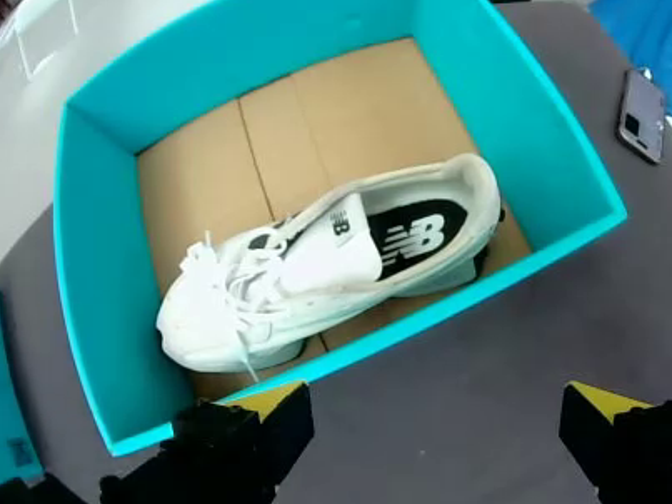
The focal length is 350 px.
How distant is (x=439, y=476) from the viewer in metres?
0.266

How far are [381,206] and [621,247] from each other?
0.866 ft

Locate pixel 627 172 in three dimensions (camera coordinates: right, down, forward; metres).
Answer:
(0.328, -0.098, 0.295)

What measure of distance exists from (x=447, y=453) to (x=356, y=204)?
23.4cm

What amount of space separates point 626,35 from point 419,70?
571 mm

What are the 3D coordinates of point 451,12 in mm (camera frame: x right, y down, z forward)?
(86, -216, 250)

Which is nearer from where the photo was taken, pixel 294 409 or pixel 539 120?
pixel 294 409

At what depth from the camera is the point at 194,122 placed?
0.364 metres

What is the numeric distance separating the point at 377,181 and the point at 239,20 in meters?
0.206

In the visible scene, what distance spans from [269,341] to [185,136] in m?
0.262

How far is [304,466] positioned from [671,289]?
442 mm

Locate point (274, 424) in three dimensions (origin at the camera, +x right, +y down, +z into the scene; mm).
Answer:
(-20, 47, 90)

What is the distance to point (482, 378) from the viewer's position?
0.916 ft

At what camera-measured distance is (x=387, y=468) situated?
0.275m

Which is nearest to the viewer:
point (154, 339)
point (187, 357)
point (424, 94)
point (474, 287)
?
point (474, 287)

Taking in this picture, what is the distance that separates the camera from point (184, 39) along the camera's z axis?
0.254 metres

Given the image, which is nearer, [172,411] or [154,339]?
[172,411]

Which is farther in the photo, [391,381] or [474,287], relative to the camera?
[391,381]

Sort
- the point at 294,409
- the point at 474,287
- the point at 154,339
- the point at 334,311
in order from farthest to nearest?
the point at 154,339 → the point at 334,311 → the point at 474,287 → the point at 294,409

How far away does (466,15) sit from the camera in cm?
23.1

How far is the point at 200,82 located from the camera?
315mm

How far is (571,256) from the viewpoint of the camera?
0.287 metres

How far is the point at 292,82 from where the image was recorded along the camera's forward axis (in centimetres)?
35.7
